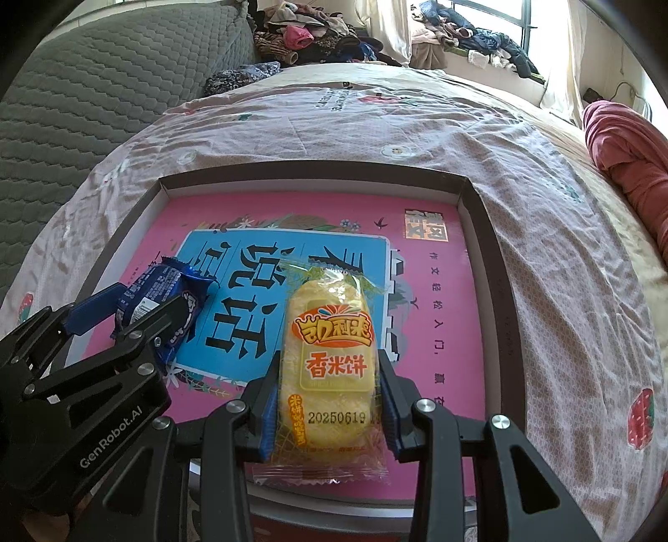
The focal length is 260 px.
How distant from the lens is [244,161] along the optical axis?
24.0cm

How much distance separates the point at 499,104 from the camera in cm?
52.0

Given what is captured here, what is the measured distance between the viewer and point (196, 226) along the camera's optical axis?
0.199 metres

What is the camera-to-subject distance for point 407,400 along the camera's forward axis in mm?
79

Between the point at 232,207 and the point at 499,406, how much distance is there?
9.53 inches

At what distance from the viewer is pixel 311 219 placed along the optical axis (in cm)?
18.9

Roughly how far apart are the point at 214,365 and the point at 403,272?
12.8 cm

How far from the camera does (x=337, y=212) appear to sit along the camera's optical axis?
19.1cm

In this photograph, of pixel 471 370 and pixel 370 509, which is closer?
pixel 370 509

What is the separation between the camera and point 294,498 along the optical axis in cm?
8.9

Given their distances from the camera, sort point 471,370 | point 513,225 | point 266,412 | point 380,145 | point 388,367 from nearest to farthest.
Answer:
point 266,412 < point 388,367 < point 471,370 < point 513,225 < point 380,145

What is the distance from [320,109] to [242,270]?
0.326 m

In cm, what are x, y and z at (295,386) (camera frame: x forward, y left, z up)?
(8.9, 1.3, -3.5)

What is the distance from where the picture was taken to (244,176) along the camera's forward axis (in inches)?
8.11

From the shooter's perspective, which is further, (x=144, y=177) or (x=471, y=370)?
(x=144, y=177)

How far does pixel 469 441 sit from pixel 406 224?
15.4cm

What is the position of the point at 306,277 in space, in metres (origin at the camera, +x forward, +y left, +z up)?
(0.124, 0.012, 0.007)
